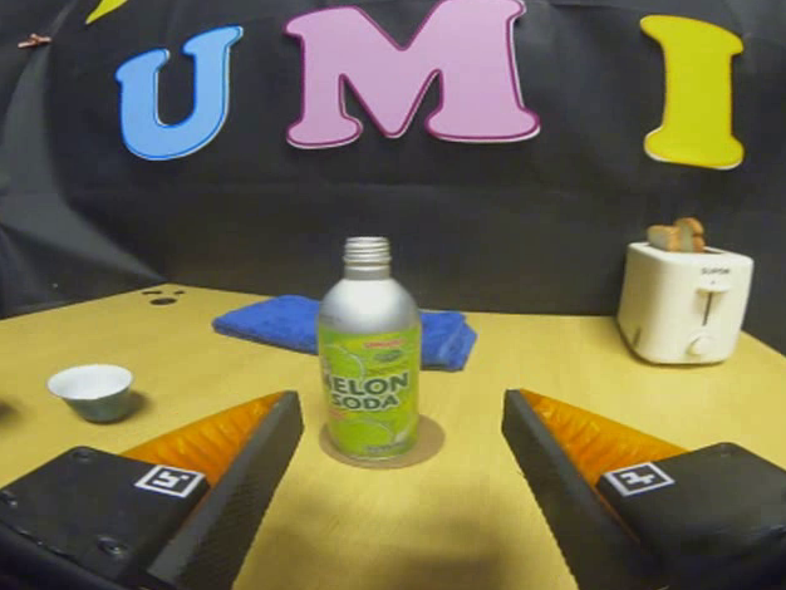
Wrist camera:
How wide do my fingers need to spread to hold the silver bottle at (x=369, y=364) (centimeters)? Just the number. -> 7.3
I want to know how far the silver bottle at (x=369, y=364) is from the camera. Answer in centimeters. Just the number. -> 25.5
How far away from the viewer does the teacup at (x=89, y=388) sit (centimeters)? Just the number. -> 29.4
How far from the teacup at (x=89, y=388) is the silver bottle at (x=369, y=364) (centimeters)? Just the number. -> 32.0
